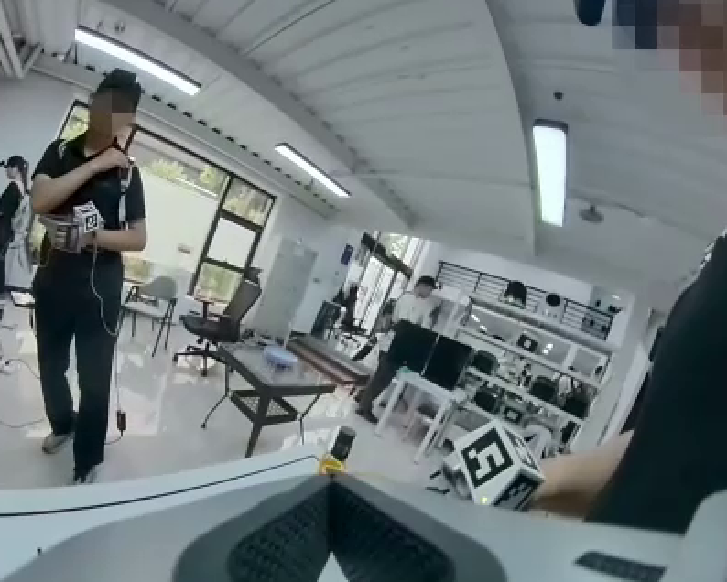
Please tell me the depth of the point at (385, 202) as seen from the camera. [m] No need to be exact. Leave out the unit.
Answer: 3.7
Looking at this photo, would you say the point at (396, 154) is nearer to the camera than the point at (379, 443)?
Answer: No
Along the viewing direction, how far away is the point at (253, 372) (m)? No need to be exact. Leave out the unit.
Answer: 1.4
I want to know how far the point at (233, 211) is from the camera. [m] No need to be exact. Leave out the unit.
Answer: 4.1
How much is the distance from the point at (385, 202) to the point at (561, 258) (m)? No need to be exact. Leave out the unit.
Answer: 2.3
Tell me how far into the scene the point at (561, 258) sits, measured from the camera. [m] No need to be exact. Leave out the unit.
Answer: 3.2
Taking 3.3 m as the threshold, is the point at (176, 374) beyond it from the camera?
Answer: No
How far is the point at (396, 154) from the point at (253, 372) (m)? No need to be exact. Leave out the unit.
Answer: 2.6
